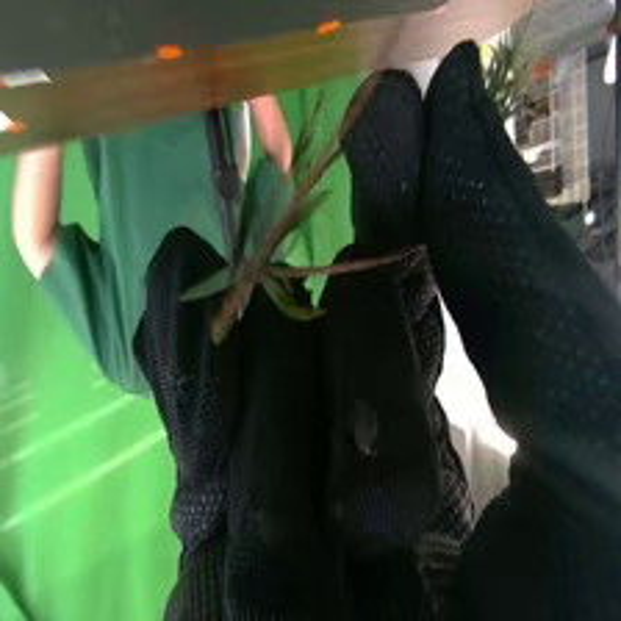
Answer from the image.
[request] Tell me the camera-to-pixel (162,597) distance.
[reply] 1.36 metres.
